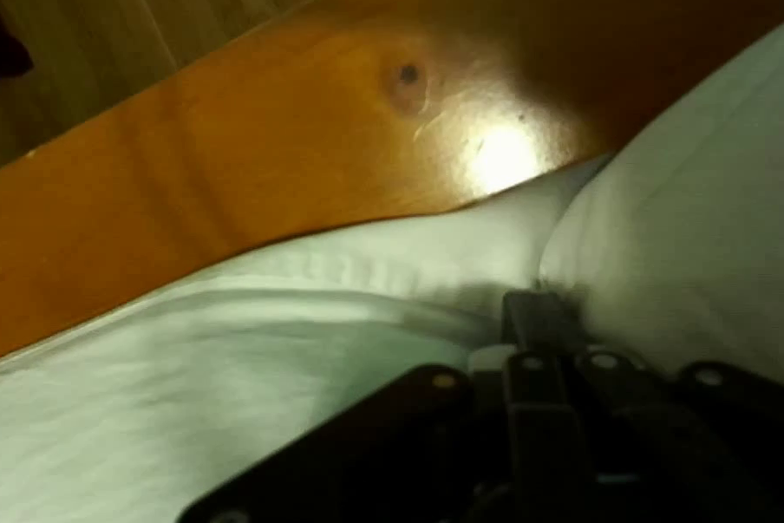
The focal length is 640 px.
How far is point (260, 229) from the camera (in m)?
0.185
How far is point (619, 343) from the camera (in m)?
0.143
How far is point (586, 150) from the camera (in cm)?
16.1
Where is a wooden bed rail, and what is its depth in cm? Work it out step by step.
Location: (278, 149)
Edges: (304, 6), (381, 219)
Size in pixels = √((381 - 304)² + (219 - 6)²) = 226 px
Physical size ≈ 5.9 cm
Depth = focal length · physical size / size in pixels = 640 · 5.9 / 226 = 16.7 cm
